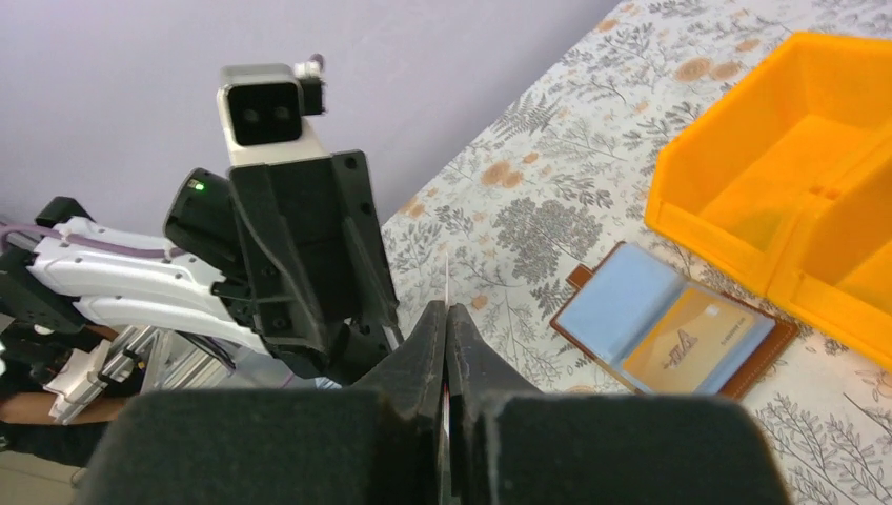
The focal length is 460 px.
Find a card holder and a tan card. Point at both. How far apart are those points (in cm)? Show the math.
Card holder: at (648, 307), depth: about 36.5 cm
Tan card: at (704, 325), depth: about 33.3 cm
Offset in the image plane: about 2.9 cm
Depth offset = 36.5 - 33.3 = 3.2 cm
Total distance = sqrt(offset in the image plane^2 + depth offset^2) = sqrt(2.9^2 + 3.2^2) = 4.3 cm
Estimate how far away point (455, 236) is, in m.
0.61
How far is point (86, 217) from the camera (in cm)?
43.4
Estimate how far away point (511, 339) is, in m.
0.45
